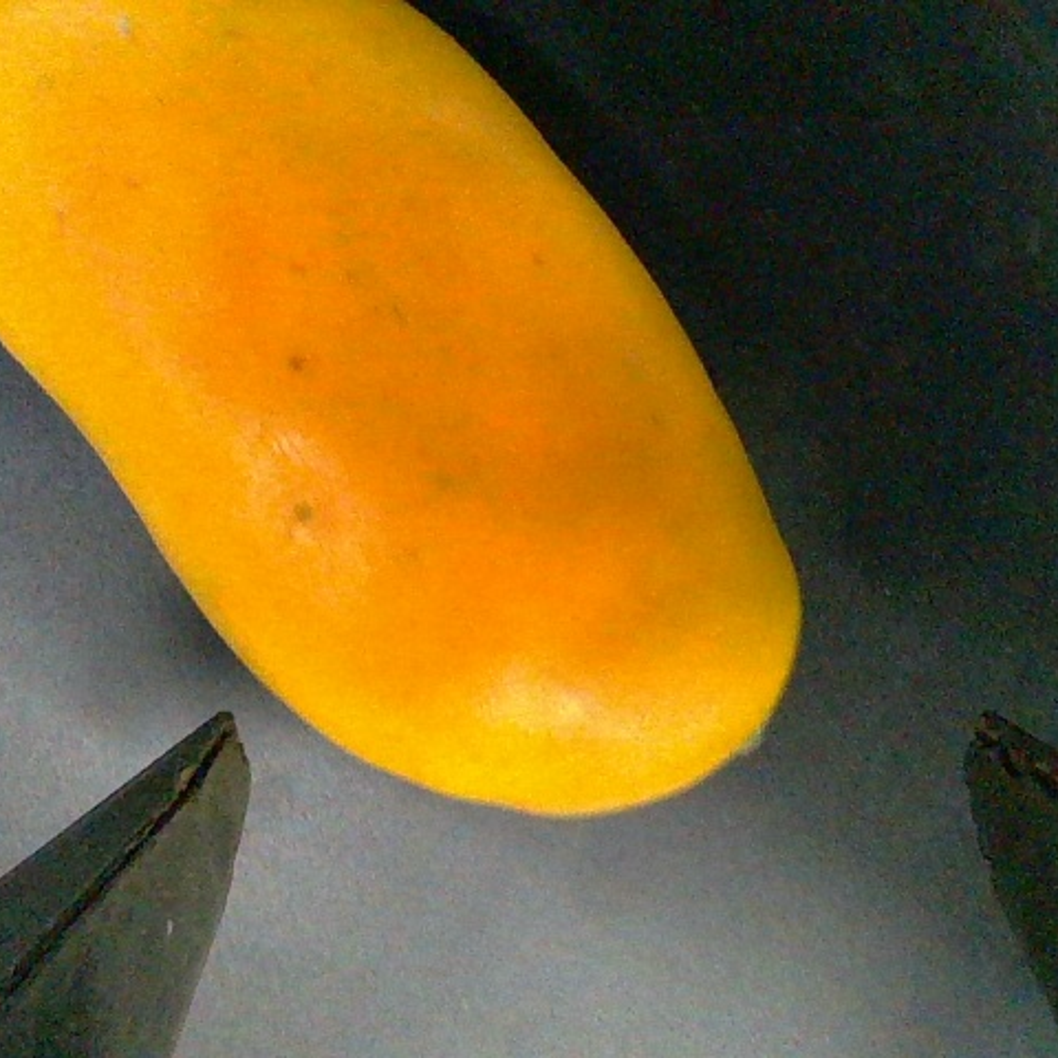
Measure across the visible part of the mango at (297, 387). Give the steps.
Actual span ≈ 5.7 cm
Endpoints: (138, 513), (570, 174)
Apparent span = √((570 - 138)² + (513 - 174)²) = 549 px
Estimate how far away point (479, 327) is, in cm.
8.2
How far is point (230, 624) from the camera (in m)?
0.090
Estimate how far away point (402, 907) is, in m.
0.145
